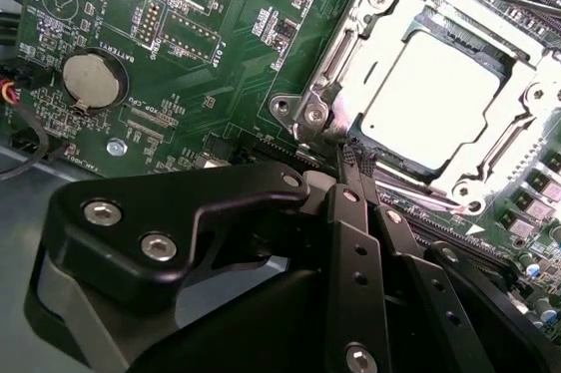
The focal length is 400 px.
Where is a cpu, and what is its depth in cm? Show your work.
Location: (434, 87)
Edge pixels: (402, 157), (463, 54)
Size in pixels = sqrt((463 - 402)^2 + (157 - 54)^2) = 120 px
Actual size ≈ 4.3 cm
Distance from the camera = focal length * actual size / size in pixels = 400 * 4.3 / 120 = 14.3 cm
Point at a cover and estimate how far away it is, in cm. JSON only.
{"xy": [329, 63], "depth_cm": 14.1}
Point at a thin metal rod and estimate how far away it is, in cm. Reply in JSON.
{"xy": [521, 2], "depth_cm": 13.4}
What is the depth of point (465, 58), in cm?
13.9
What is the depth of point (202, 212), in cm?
8.6
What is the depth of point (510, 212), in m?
0.174
